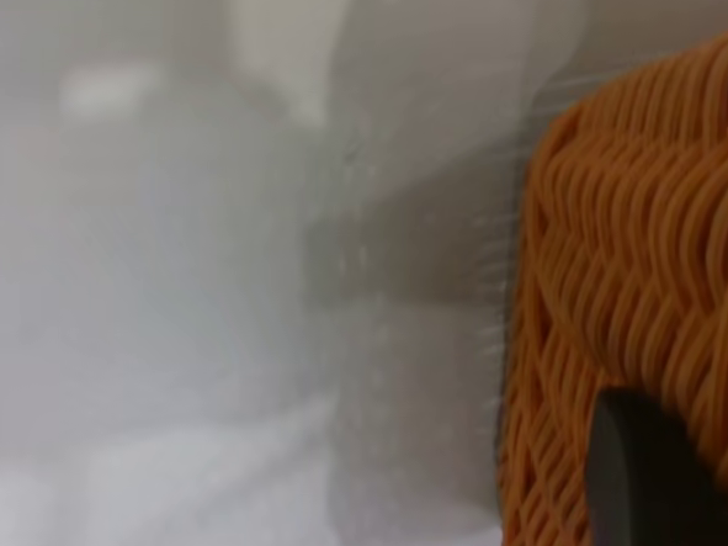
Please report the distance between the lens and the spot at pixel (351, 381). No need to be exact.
188 millimetres

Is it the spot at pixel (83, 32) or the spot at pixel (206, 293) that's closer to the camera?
The spot at pixel (83, 32)

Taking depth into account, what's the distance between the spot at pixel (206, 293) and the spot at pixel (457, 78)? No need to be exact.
74 millimetres

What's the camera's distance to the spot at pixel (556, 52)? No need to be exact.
177 millimetres

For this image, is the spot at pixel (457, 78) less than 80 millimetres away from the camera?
No

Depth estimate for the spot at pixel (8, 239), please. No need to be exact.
145 millimetres

